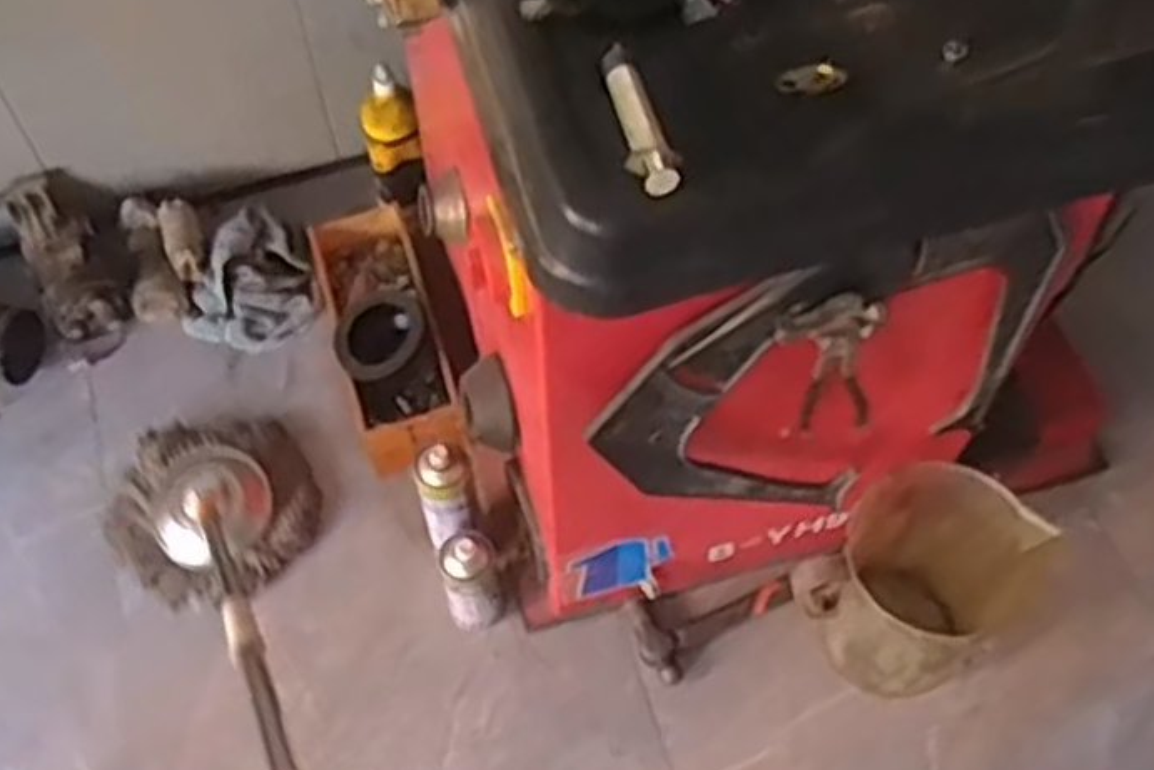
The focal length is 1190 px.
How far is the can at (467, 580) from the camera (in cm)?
138.6
